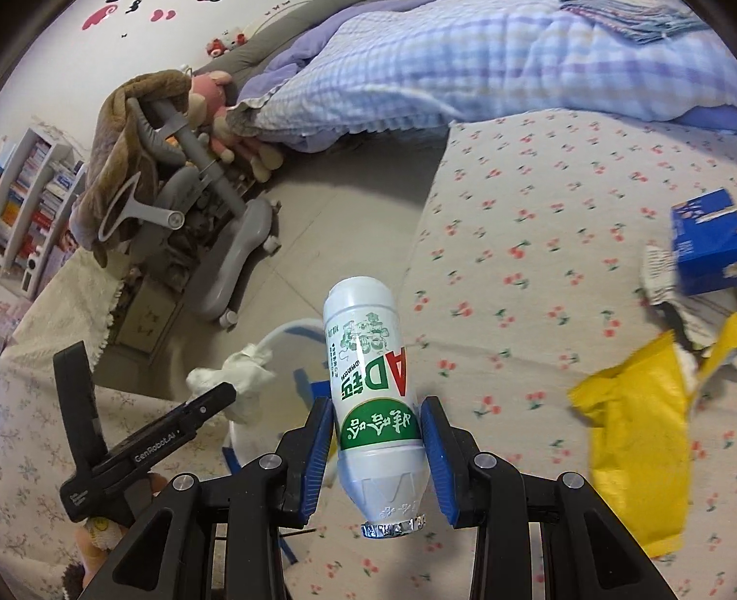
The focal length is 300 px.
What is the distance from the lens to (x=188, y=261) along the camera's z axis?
1.45 metres

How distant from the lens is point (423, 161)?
0.88 metres

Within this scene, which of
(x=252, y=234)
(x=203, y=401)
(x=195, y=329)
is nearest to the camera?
(x=203, y=401)

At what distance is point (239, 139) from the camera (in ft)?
4.04

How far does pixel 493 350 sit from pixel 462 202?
0.519ft

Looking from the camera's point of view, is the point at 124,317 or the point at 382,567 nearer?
the point at 382,567

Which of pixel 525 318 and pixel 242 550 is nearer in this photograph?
pixel 242 550

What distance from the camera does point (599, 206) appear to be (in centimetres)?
18.4

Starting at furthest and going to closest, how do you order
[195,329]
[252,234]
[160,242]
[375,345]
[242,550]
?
[195,329], [252,234], [160,242], [375,345], [242,550]

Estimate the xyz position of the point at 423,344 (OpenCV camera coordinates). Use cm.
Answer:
(4.2, 3.3, 22.4)

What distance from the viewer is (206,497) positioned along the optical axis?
58 mm

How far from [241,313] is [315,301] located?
0.37 metres

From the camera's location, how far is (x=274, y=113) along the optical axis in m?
0.94

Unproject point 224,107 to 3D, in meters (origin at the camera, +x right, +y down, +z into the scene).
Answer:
(-0.710, -0.967, 1.133)

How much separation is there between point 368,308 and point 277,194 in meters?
1.45

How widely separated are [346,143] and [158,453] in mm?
1298

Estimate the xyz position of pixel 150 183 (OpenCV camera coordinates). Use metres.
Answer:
(-0.732, -0.411, 0.757)

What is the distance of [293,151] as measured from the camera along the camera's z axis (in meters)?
1.42

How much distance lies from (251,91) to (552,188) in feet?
4.34

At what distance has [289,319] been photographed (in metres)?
0.85

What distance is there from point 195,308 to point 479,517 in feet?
4.05

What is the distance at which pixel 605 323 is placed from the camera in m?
0.15

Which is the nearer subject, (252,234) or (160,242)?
(160,242)
